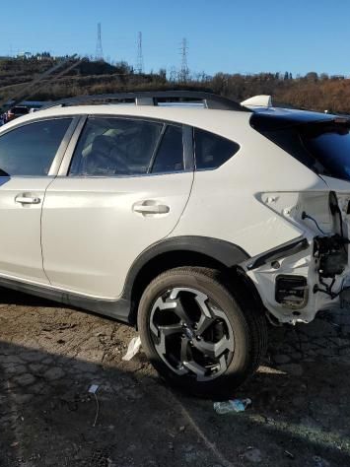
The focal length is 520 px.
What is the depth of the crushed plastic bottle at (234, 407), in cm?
310.2
